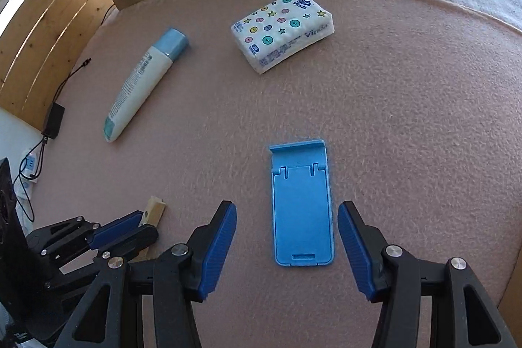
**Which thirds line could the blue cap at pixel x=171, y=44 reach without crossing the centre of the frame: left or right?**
Left.

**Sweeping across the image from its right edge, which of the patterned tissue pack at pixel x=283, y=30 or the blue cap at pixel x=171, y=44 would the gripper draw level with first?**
The patterned tissue pack.

